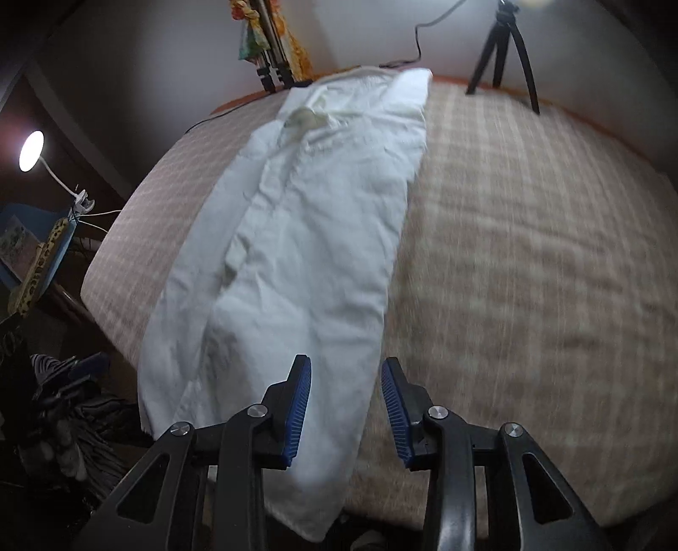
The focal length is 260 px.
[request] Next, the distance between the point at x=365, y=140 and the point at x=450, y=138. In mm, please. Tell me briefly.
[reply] Close to 100 mm.
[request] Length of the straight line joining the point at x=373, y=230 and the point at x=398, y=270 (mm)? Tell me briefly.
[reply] Straight line: 35 mm.
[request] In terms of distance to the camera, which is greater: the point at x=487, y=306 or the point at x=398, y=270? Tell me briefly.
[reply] My answer is the point at x=398, y=270.
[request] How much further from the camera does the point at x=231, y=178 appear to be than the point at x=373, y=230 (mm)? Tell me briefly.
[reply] The point at x=231, y=178 is farther by 83 mm.
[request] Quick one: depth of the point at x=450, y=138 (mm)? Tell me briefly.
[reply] 246 mm from the camera.
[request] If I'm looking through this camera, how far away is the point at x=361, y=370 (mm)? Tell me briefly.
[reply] 149 mm or so.
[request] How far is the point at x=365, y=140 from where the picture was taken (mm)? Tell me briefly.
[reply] Depth: 248 mm.
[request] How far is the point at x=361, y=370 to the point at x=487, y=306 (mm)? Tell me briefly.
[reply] Around 96 mm.
